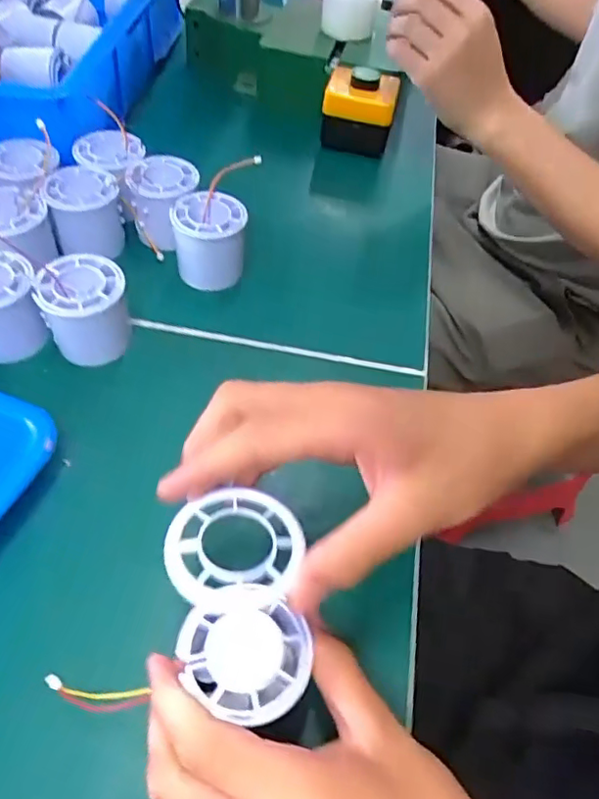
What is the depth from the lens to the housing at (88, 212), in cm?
45.3
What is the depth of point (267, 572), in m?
0.235
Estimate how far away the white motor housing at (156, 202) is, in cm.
46.4
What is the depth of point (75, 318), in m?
0.358
